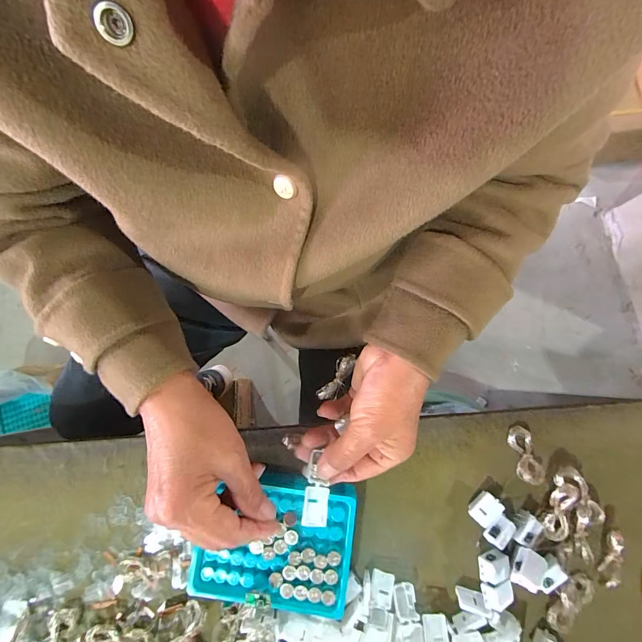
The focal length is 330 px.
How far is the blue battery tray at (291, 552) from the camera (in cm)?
29.5
